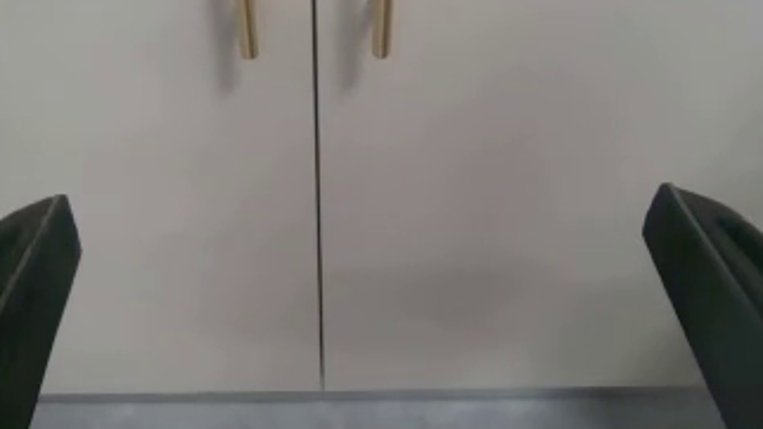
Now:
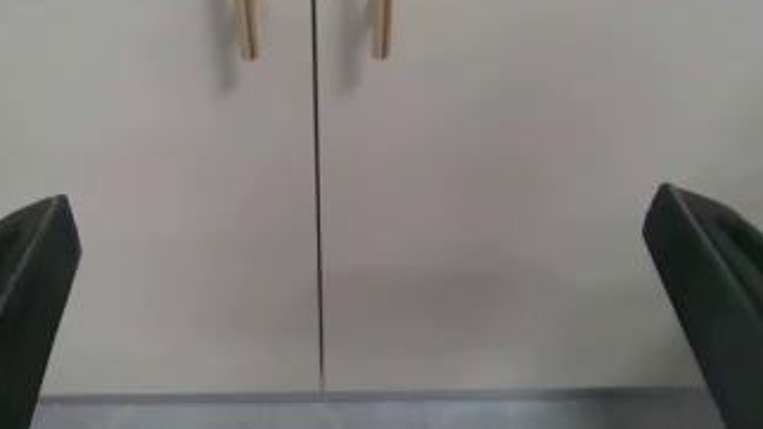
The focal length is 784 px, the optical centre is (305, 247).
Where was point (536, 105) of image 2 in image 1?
[537, 104]
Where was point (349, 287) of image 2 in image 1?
[349, 287]
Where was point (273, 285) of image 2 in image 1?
[273, 284]
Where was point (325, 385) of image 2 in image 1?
[326, 384]
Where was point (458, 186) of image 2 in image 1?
[458, 185]
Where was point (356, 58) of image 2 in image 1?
[357, 57]
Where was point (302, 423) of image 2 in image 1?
[302, 422]
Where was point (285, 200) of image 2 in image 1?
[285, 199]
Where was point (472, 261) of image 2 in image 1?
[473, 261]
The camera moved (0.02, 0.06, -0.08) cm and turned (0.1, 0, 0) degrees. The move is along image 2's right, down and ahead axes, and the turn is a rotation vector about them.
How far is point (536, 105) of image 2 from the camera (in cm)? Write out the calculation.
In image 1: (537, 104)
Lens distortion: small
With the camera's turn undone = (537, 104) rotated by (-0.1, 0, 0) degrees = (537, 105)
Shift in x = 537 - 536 = 1 px, too small to triangulate
Depth ≈ 51.8 cm
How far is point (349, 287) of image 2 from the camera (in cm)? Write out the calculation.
In image 1: (349, 287)
Lens distortion: small
With the camera's turn undone = (349, 287) rotated by (-0.1, 0, 0) degrees = (349, 288)
Shift in y = 288 - 287 = 1 px, too small to triangulate
Depth ≈ 66.2 cm
